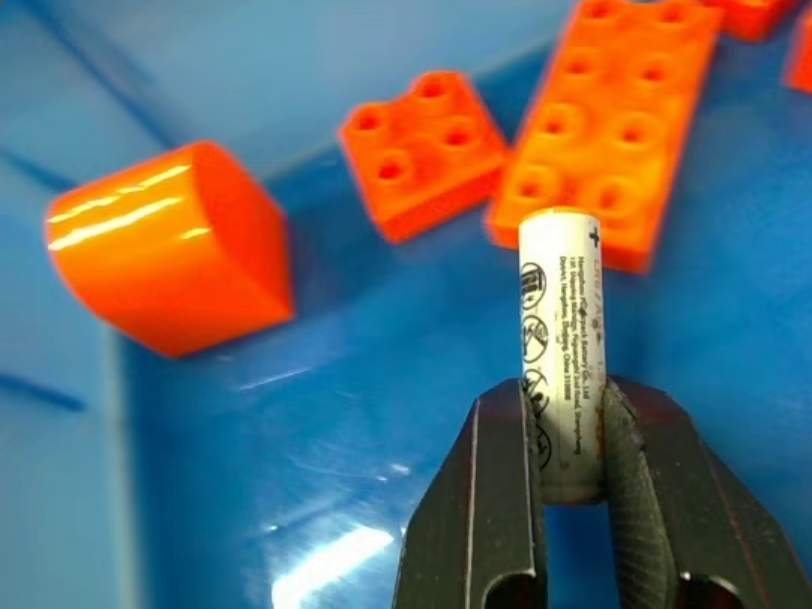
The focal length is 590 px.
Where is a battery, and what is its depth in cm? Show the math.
Pixel: (562, 345)
Endpoints: (559, 209), (568, 501)
Size in pixels = √((568 - 559)² + (501 - 209)²) = 292 px
Actual size ≈ 4.6 cm
Distance = focal length × actual size / size in pixels = 590 × 4.6 / 292 = 9.3 cm
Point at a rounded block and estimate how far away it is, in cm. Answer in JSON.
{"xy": [170, 246], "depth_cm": 10.6}
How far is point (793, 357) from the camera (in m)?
0.103
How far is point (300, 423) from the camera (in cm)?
11.8
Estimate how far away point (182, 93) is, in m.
0.124
